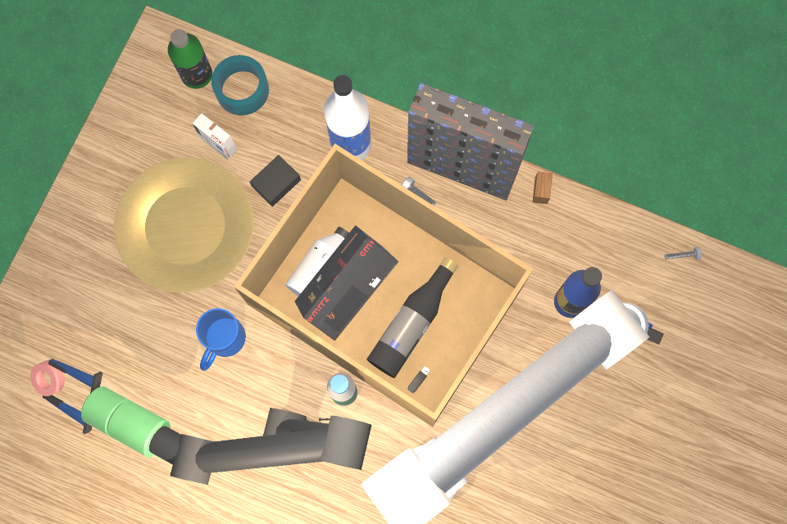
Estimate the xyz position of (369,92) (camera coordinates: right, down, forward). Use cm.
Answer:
(-6.3, -44.2, 280.0)

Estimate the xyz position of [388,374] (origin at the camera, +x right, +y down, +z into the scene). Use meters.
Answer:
(-0.009, 0.200, 1.900)

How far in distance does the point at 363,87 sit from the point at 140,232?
1.000 m

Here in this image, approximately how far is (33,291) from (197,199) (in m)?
0.340

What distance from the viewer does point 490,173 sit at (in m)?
1.876

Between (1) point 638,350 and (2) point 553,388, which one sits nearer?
(2) point 553,388

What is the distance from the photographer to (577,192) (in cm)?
199.2

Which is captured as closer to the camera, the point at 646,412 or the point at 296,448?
the point at 296,448

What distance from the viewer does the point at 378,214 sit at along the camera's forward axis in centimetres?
198.2

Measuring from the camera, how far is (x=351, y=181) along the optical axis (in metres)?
1.972

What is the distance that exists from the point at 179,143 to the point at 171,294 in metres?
0.289

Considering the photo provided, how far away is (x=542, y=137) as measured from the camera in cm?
277.1

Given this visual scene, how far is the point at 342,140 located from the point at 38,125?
1.239m

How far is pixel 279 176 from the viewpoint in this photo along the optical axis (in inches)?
77.43

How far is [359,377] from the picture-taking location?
6.191 feet

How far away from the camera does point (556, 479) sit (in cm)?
188.0

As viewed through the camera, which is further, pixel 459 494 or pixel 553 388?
pixel 459 494

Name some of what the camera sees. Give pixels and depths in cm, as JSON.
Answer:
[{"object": "bottle", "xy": [189, 59], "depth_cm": 192.1}]
